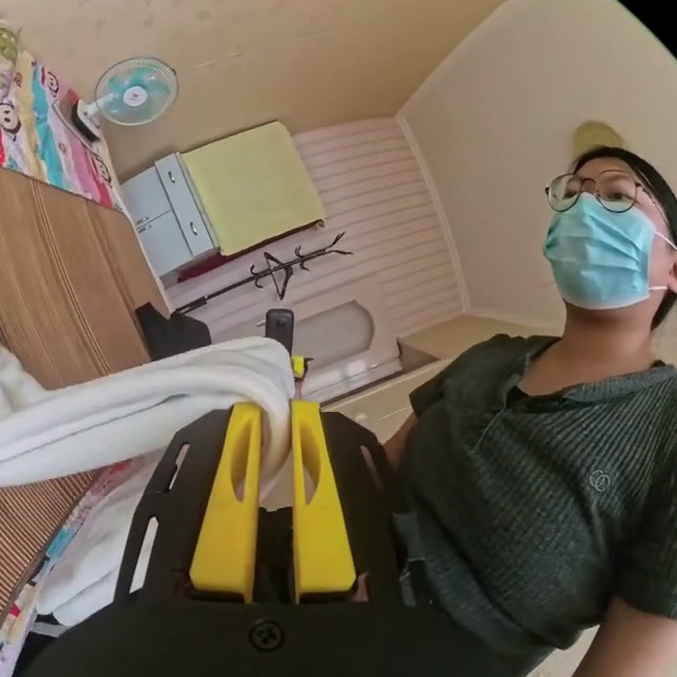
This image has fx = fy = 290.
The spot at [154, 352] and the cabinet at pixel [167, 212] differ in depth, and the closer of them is the spot at [154, 352].
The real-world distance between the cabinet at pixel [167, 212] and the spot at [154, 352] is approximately 1.60 m.
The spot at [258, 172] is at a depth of 2.32 m.
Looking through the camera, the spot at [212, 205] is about 2.26 m away.
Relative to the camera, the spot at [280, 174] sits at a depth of 2.39 m.
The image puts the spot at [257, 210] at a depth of 2.38 m.
